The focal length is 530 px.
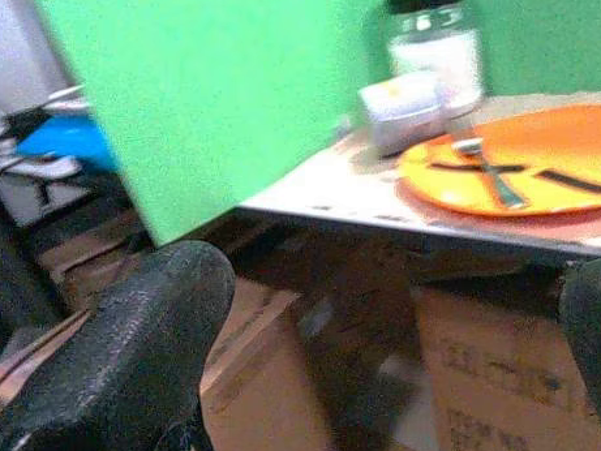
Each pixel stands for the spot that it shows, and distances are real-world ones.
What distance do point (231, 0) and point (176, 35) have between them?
7.1 centimetres

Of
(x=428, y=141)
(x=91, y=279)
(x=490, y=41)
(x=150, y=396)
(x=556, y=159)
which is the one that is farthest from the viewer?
(x=91, y=279)

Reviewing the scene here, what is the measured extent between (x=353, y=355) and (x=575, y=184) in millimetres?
678

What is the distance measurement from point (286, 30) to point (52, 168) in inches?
16.72

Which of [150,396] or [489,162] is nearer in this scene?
[150,396]

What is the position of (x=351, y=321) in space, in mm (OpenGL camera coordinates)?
(96, -179, -985)

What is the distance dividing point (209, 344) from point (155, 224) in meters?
0.417

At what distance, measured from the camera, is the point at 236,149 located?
539 millimetres

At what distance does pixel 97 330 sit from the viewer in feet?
0.231

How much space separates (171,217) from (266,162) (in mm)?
120

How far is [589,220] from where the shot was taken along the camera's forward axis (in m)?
0.364

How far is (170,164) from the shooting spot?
49.4 centimetres

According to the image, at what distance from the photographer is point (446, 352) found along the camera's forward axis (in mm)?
672

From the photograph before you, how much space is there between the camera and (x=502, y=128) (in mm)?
532

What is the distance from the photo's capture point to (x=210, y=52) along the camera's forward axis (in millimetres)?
503

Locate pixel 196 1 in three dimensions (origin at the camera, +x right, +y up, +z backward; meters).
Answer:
(-0.093, 0.201, -0.487)

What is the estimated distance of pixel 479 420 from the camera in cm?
69.9

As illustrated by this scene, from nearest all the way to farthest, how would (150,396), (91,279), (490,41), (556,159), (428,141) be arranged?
(150,396), (556,159), (428,141), (490,41), (91,279)

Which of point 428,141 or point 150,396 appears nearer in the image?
point 150,396

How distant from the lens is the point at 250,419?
24.79 inches

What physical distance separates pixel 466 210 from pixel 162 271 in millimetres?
348

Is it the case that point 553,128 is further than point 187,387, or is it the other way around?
point 553,128

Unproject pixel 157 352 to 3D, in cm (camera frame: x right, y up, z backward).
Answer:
(-1.9, -1.7, -7.2)
